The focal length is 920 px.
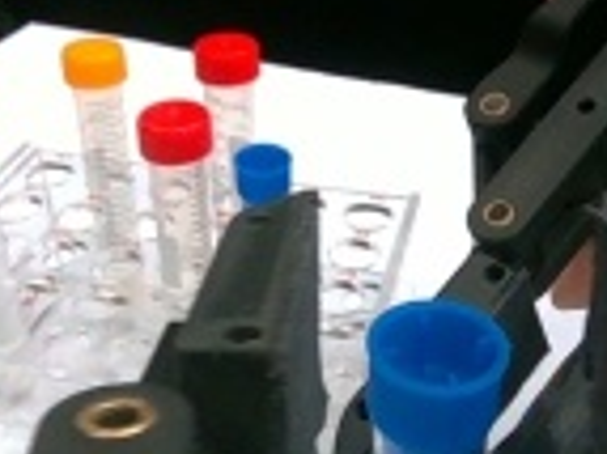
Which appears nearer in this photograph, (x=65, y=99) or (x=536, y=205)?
(x=536, y=205)

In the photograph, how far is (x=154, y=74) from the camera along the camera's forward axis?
1.930 feet

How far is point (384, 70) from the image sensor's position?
117.8 cm

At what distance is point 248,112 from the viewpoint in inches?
12.23

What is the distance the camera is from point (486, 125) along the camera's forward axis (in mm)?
154

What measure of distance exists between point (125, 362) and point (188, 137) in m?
0.094

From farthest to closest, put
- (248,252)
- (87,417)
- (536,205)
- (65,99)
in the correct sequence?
1. (65,99)
2. (536,205)
3. (248,252)
4. (87,417)

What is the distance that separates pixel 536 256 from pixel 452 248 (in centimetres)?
28.3

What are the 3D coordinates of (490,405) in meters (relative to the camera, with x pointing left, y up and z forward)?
(-0.022, -0.020, 0.104)

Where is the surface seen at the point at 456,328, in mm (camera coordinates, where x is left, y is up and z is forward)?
(-18, -12, 109)

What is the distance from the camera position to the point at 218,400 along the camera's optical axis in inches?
3.01

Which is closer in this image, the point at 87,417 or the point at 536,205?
the point at 87,417

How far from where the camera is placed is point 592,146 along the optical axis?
0.146 m

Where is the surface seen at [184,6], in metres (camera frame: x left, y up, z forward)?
(0.164, 0.310, 1.316)

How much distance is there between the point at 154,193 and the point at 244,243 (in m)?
0.180

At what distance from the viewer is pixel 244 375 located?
7.6 centimetres

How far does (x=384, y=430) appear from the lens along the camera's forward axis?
0.108 meters

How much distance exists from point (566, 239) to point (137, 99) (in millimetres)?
438

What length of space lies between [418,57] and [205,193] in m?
0.906

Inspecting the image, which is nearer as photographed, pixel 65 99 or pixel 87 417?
pixel 87 417

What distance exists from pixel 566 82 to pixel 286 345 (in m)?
0.101

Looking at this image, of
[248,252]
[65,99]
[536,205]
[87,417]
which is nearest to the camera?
[87,417]

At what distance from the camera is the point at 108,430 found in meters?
0.069
